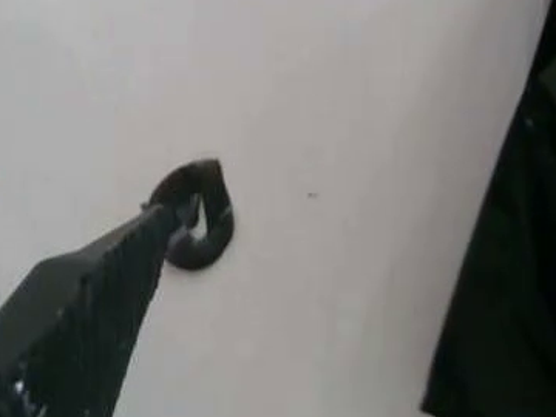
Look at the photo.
(1) Need to know the nearer one: point (552,162) or point (440,0).
Solution: point (552,162)
(2) Camera distance of point (362,343)?
Solution: 0.391 m
(3) Compute the depth of point (552,183) in camera coordinates.
Solution: 0.310 m
(4) In this picture, how far from the camera is point (430,257)?
Solution: 0.381 m
(5) Determine the distance from point (377,158) to point (552,183).
Solution: 0.126 m
(6) Report the depth value at point (425,204).
Solution: 0.379 m
(7) What's the distance to point (377,158) from the camera position?
Solution: 0.381 m
